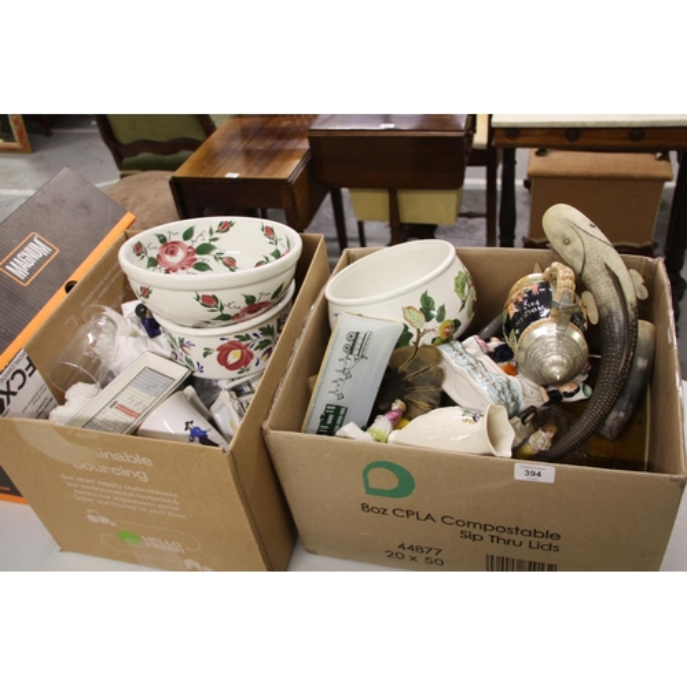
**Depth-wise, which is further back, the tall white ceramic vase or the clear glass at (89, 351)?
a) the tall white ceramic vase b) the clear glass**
b

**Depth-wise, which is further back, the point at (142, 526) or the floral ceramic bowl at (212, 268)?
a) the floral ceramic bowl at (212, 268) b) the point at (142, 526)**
a

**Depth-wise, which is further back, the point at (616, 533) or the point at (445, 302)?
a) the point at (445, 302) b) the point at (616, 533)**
a

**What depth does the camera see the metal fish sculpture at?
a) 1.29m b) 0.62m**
a

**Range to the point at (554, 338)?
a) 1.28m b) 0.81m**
a

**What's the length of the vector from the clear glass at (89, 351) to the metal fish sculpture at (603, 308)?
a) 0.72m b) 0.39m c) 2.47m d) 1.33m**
a

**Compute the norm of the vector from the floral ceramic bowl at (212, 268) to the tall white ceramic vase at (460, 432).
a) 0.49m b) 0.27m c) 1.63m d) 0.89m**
a

